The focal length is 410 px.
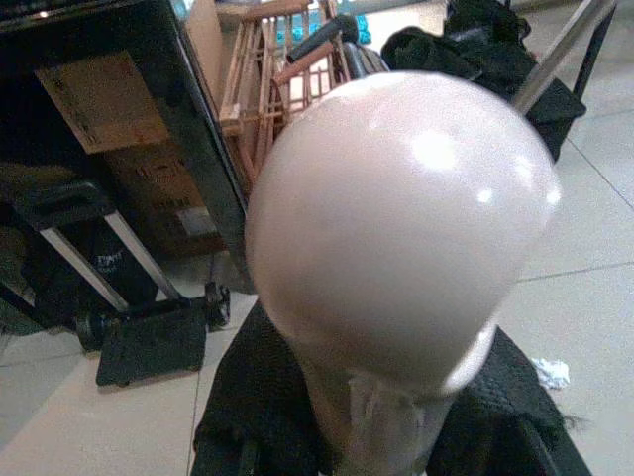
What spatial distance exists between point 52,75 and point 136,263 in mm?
437

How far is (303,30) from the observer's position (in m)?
0.964

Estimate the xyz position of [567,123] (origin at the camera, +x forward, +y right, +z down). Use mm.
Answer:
(948, 577, -267)

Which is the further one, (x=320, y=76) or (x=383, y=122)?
(x=320, y=76)

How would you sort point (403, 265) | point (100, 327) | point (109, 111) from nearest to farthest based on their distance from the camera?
point (403, 265), point (109, 111), point (100, 327)

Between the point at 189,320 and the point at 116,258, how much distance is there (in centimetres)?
22.2

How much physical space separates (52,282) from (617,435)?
121.4cm

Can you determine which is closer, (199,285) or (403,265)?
(403,265)

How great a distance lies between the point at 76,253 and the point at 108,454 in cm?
40.7

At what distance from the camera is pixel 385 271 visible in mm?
50

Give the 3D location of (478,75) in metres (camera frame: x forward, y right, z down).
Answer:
(0.935, 0.365, -0.372)

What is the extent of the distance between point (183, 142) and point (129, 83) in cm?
14.5

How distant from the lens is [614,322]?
826mm

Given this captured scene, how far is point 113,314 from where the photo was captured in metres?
0.940

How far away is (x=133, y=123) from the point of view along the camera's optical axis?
769mm

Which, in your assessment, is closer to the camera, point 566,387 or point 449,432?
point 449,432

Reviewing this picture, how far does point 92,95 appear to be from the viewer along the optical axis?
2.355 feet

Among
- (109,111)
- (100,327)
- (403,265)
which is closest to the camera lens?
(403,265)

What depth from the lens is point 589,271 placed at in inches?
35.79

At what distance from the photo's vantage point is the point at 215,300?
3.059 feet

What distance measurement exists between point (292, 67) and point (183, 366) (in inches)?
25.87

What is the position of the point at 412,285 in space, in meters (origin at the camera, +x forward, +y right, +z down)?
(0.051, 0.011, 0.006)

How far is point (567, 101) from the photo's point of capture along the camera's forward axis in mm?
965
